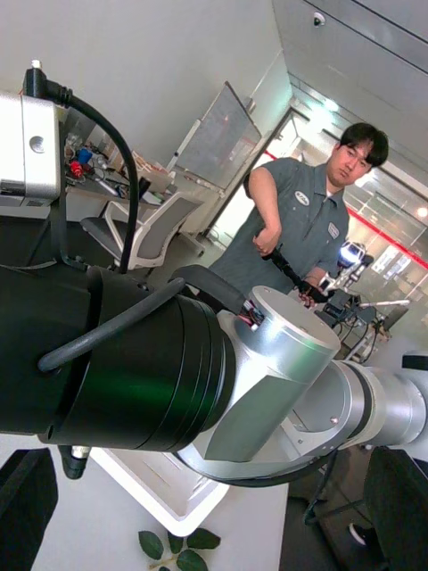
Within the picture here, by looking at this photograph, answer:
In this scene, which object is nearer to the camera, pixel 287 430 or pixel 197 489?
pixel 287 430

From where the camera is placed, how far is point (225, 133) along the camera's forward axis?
407.6cm

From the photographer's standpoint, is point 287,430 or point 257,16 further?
point 257,16

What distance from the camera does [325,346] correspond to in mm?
198

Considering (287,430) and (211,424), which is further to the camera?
(287,430)

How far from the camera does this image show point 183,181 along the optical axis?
4.130 m

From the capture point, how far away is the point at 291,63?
15.312ft

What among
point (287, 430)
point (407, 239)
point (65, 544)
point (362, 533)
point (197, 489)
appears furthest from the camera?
point (407, 239)

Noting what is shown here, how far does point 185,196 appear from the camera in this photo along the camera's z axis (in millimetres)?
2160

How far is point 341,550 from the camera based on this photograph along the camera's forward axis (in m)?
1.845

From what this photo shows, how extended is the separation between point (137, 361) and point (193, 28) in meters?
3.348

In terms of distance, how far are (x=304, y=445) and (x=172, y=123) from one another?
11.830 ft

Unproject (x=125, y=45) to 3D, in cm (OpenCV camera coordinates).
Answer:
(-58.6, -162.0, 233.5)

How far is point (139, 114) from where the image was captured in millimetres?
2937

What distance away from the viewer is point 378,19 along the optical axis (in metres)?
2.884

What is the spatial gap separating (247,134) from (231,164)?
462 millimetres

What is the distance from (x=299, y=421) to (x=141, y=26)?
9.282 ft

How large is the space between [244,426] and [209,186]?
4662mm

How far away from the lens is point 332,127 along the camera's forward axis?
5.733 metres

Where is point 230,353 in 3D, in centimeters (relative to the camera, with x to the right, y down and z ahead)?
(1.0, 3.7, 19.1)

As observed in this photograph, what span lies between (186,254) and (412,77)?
10.110ft

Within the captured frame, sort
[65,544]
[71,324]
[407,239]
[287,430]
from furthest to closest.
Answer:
1. [407,239]
2. [65,544]
3. [287,430]
4. [71,324]

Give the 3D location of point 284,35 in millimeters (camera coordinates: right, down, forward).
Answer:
(856, -2952, 4072)
